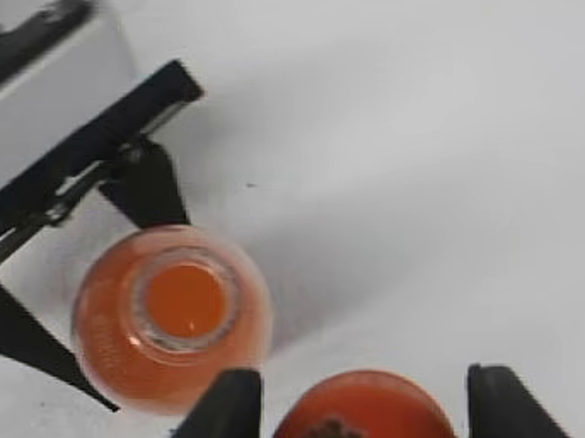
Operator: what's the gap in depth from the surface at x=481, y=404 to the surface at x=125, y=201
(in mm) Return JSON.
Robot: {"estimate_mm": 244}
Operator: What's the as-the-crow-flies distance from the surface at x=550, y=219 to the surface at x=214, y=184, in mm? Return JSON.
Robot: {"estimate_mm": 197}
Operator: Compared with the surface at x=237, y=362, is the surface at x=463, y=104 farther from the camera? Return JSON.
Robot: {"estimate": true}
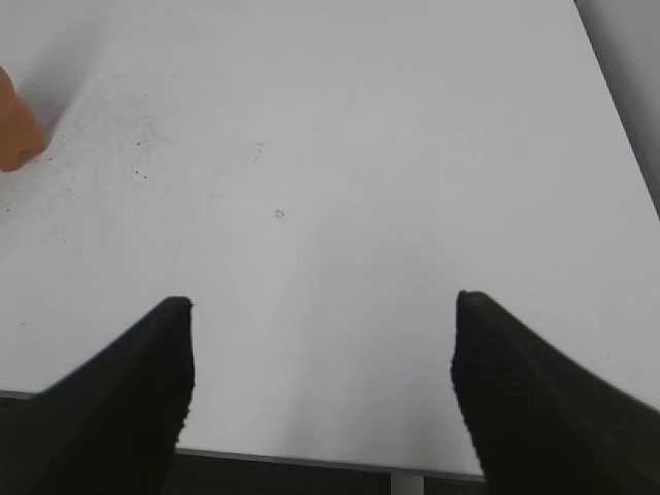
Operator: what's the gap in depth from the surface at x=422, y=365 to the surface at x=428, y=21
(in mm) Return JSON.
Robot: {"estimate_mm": 244}
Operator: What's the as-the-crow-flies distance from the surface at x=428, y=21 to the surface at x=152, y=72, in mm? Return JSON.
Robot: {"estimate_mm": 311}
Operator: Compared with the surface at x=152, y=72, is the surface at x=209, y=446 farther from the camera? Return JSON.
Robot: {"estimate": false}
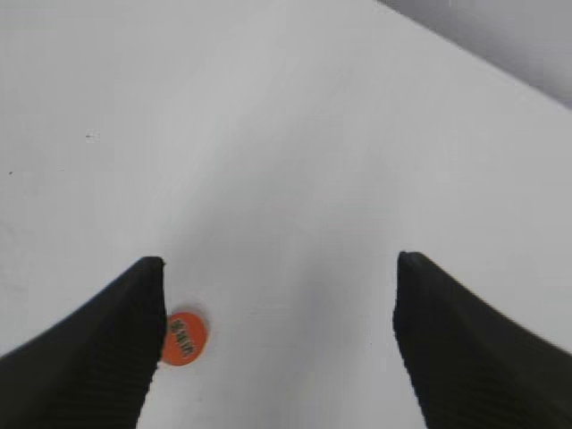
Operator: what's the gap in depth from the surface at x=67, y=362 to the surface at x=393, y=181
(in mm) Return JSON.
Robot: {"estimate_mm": 255}
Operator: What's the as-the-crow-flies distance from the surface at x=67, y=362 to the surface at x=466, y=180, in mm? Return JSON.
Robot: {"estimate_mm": 326}
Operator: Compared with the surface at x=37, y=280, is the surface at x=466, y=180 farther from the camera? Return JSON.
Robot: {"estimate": true}
